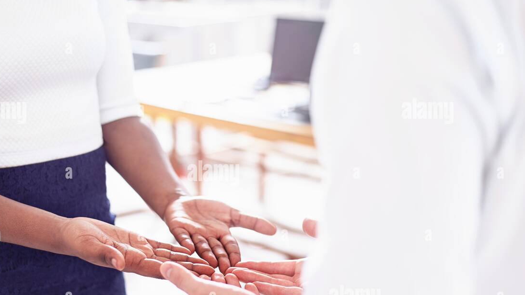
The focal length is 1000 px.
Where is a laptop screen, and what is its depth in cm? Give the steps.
Pixel: (294, 49)
Edge pixels: (284, 82), (303, 21)
Size in the image = sqrt((303 - 284)^2 + (82 - 21)^2) = 64 px
Real size ≈ 22.0 cm
Distance from the camera = focal length * real size / size in the image = 1000 * 22.0 / 64 = 343.8 cm
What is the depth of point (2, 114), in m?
1.757
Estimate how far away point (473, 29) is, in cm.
133.4
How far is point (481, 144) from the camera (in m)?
1.356
